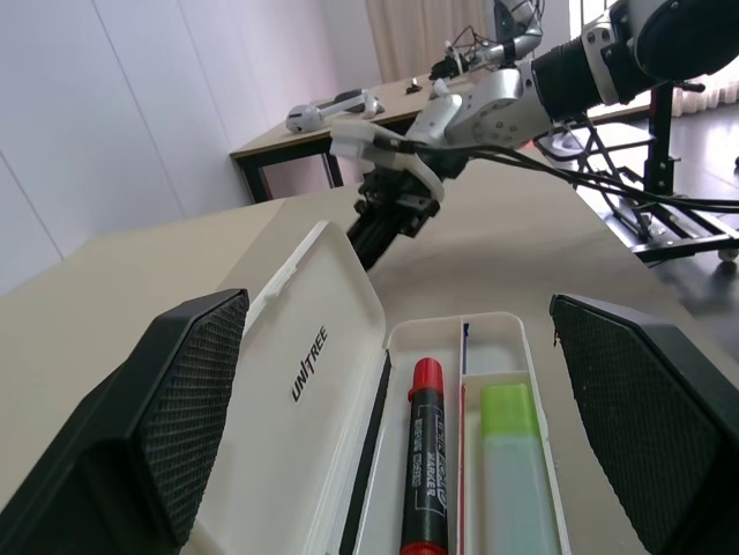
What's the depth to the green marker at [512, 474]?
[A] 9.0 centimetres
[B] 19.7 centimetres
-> B
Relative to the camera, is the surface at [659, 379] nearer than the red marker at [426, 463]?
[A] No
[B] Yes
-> B
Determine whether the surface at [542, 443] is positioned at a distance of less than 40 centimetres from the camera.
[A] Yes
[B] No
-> A
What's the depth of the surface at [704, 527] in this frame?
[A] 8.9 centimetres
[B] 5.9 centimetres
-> B
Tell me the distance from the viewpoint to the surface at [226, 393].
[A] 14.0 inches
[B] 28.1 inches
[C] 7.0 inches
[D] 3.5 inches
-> D
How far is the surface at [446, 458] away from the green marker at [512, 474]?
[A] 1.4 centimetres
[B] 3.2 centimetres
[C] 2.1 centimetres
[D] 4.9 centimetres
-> B
